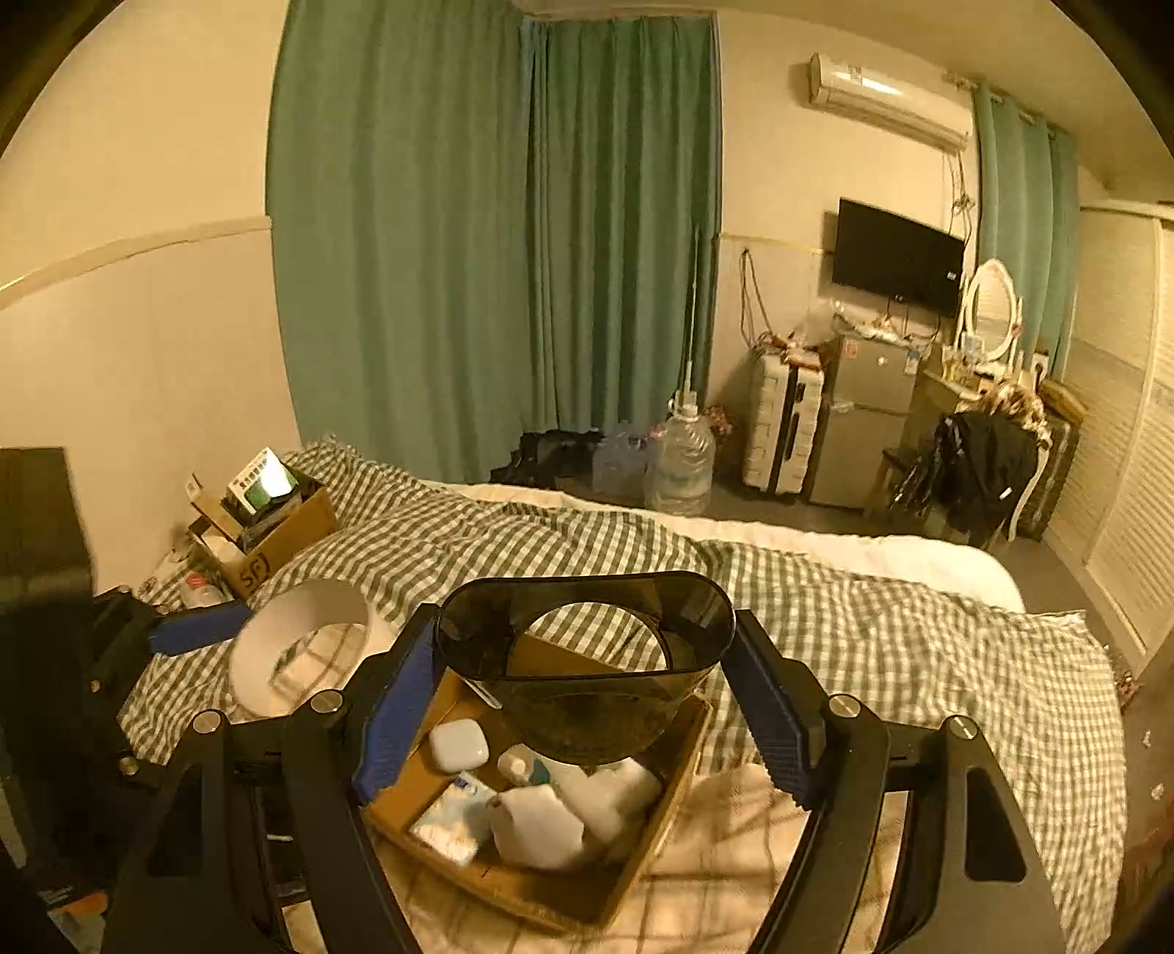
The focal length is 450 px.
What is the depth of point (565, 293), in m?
2.155
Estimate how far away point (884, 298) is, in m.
1.704
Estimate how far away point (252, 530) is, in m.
0.479
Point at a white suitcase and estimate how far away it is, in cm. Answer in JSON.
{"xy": [789, 382], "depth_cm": 167.3}
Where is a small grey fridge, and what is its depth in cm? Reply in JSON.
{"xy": [870, 376], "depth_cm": 159.5}
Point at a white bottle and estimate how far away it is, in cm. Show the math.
Pixel: (682, 455)
Edges: (652, 449), (714, 456)
Size in pixels = √((714 - 652)² + (456 - 449)²) = 62 px
Real size ≈ 24.3 cm
Depth = focal length × real size / size in pixels = 450 × 24.3 / 62 = 176.4 cm
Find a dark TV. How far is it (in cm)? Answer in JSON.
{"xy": [894, 256], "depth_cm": 155.8}
